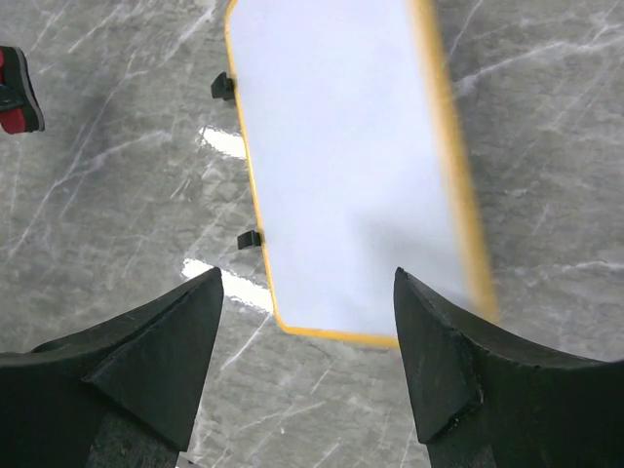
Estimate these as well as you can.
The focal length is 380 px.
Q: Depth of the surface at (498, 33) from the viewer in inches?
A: 12.8 in
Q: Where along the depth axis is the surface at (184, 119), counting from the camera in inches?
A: 15.5 in
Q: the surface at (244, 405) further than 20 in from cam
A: no
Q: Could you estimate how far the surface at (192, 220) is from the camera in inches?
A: 15.4 in
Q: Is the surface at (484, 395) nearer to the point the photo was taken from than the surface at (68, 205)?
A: yes
